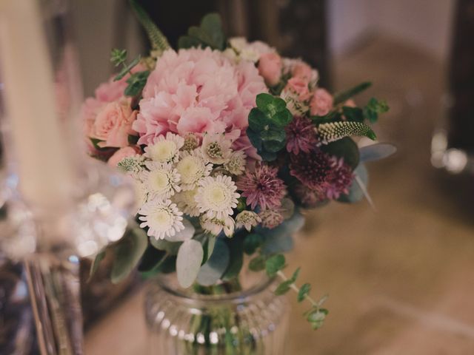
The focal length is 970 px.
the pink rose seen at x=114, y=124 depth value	81.5 centimetres
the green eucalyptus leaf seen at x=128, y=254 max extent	5.4 centimetres
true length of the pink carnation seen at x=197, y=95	10.3 centimetres
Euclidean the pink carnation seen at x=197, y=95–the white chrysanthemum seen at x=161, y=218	10.7 centimetres
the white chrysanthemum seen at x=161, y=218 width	3.9 centimetres
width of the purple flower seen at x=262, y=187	3.8 centimetres
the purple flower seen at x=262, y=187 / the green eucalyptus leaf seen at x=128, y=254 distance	15.7 centimetres
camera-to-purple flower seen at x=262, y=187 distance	78.8 centimetres
